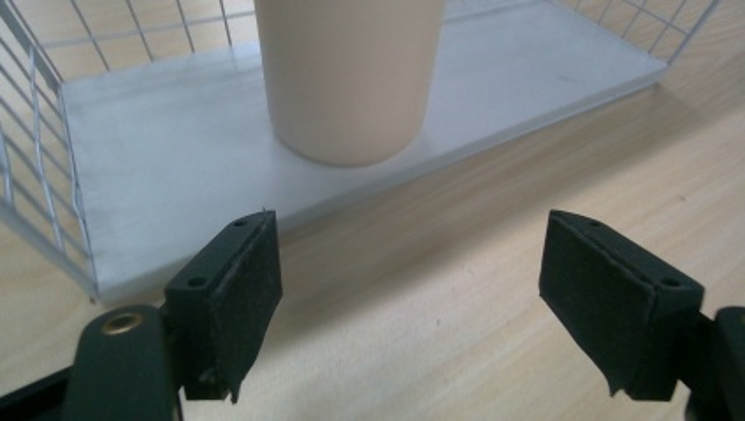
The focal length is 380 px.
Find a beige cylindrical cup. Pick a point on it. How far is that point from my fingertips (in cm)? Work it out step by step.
Where the fingertips would meet: pixel (405, 236), depth ≈ 11.4 cm
Beige cylindrical cup: pixel (348, 48), depth ≈ 14.9 cm
Ahead = object depth - fingertip depth = 14.9 - 11.4 = 3.5 cm
Right of the fingertips ≈ -1.9 cm
Down from the fingertips ≈ -7.1 cm
Total distance = sqrt(ahead^2 + right^2 + down^2) = sqrt(3.5^2 + (-1.9)^2 + (-7.1)^2) = 8.1 cm
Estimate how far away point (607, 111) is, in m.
0.27
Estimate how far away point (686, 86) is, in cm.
30.5
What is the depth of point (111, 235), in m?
0.16
